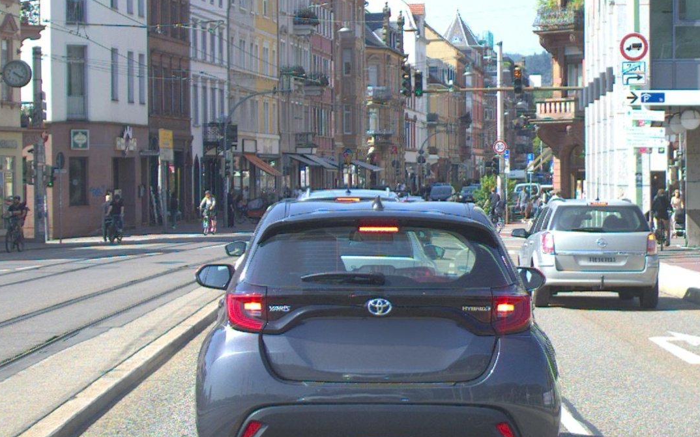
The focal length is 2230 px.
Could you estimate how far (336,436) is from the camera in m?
10.3

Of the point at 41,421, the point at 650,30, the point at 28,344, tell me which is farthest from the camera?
the point at 650,30

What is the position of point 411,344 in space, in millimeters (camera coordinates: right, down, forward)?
(287, 582, 10370)

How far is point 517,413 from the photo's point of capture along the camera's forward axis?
1030 cm

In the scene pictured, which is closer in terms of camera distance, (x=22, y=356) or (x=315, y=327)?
(x=315, y=327)

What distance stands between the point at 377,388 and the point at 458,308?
21.4 inches

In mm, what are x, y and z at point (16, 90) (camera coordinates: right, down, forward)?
(-11349, -4321, 76308)

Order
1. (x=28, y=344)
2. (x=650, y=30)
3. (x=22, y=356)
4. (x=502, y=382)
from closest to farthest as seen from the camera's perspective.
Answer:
(x=502, y=382)
(x=22, y=356)
(x=28, y=344)
(x=650, y=30)

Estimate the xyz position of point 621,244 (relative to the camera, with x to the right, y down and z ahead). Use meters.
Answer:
(3.52, 0.34, 28.92)

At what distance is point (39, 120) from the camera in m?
79.1

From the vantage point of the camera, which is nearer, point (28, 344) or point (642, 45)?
point (28, 344)

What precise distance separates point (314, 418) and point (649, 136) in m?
39.7

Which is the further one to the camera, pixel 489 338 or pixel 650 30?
pixel 650 30

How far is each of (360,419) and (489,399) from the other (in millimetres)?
604

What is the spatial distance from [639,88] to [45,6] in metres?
35.6

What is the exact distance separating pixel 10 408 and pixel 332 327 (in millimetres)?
5004

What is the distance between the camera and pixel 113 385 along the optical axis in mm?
16419

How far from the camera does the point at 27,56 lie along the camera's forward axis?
256 feet

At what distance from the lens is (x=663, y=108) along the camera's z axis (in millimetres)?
49161

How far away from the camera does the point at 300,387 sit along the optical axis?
1031 centimetres

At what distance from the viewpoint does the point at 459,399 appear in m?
10.3

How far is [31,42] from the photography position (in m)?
78.2

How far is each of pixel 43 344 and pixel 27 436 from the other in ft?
29.1
